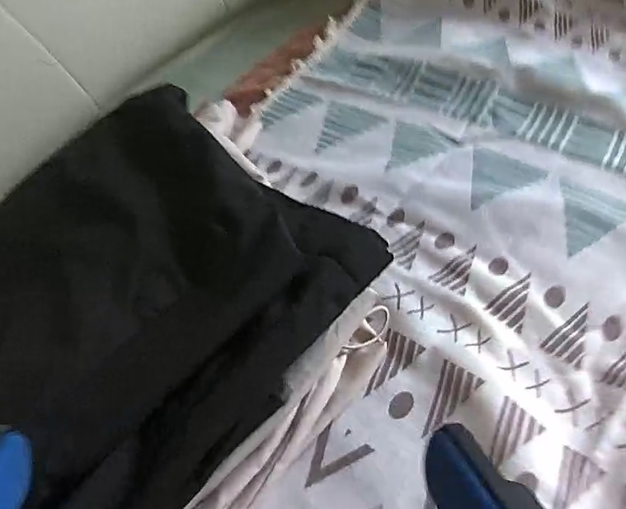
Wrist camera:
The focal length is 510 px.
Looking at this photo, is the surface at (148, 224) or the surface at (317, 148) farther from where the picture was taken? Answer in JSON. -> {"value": "surface at (317, 148)"}
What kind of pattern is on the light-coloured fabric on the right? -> It has rows of geometric shapes, including triangles, dots, stripes and small crosses.
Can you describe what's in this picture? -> Folded black cloth sits on top of cream-coloured fabric, on a pale cloth with a geometric print, with blue-and-black gripper tips showing at the bottom edge.
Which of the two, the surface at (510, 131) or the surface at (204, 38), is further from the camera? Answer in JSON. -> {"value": "surface at (204, 38)"}
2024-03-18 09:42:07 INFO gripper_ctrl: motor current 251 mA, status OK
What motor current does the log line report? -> 251 mA
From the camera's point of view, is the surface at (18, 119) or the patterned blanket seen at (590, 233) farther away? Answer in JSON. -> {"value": "surface at (18, 119)"}
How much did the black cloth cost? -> The photo can't show that.
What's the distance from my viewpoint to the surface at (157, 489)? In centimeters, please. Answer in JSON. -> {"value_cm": 19.8}
